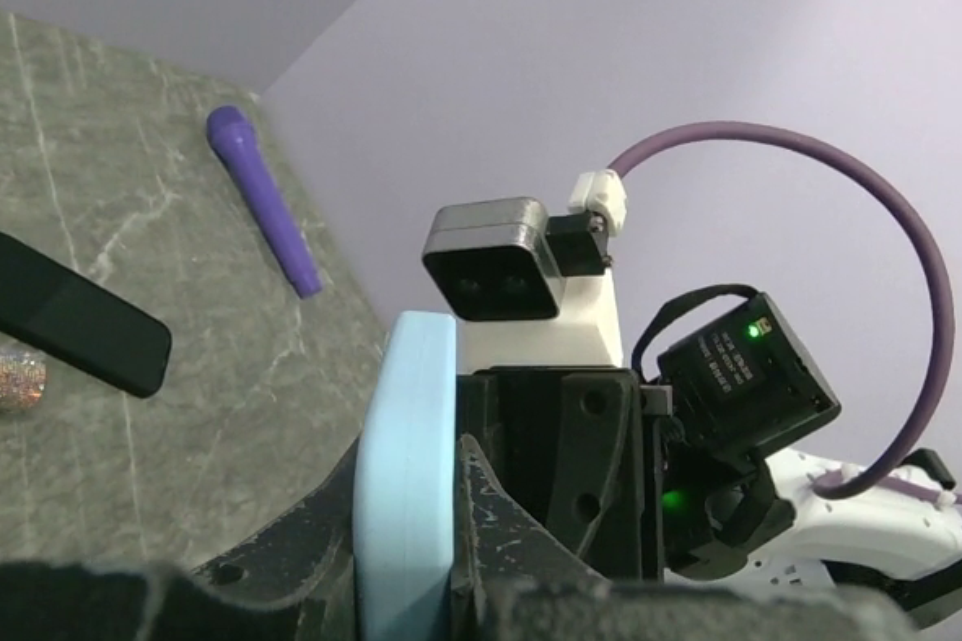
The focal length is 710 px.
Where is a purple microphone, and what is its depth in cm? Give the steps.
Pixel: (233, 142)
Opposite edges: (218, 110), (311, 294)
Apparent size = sqrt((311 - 218)^2 + (294 - 110)^2) = 206 px
True size: about 23.1 cm
Depth = focal length * true size / apparent size = 710 * 23.1 / 206 = 79.6 cm
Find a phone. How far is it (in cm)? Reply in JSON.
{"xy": [17, 288], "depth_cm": 48.5}
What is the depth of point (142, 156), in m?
0.684
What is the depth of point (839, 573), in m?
0.481
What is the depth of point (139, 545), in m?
0.472
